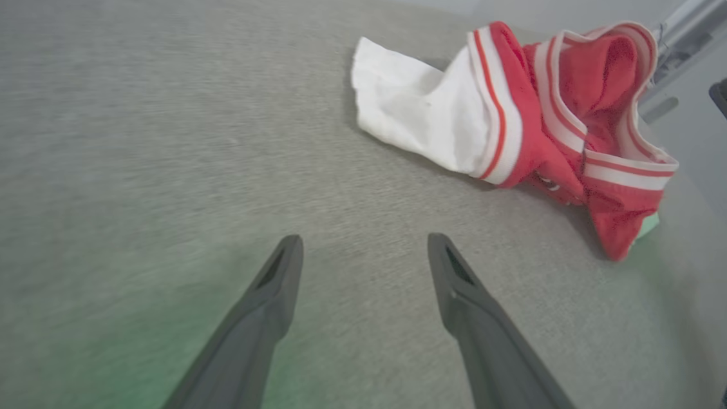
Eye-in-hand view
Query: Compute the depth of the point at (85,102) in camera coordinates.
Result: Roughly 14.9 centimetres from the viewpoint.
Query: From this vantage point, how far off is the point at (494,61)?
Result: Around 21.9 centimetres.
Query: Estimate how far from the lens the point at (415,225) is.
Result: Close to 18.1 centimetres.
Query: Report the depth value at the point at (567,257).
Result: About 22.2 centimetres from the camera.
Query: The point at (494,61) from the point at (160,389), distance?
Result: They're about 25.8 centimetres apart.
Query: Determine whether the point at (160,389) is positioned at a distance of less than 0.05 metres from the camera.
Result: nope
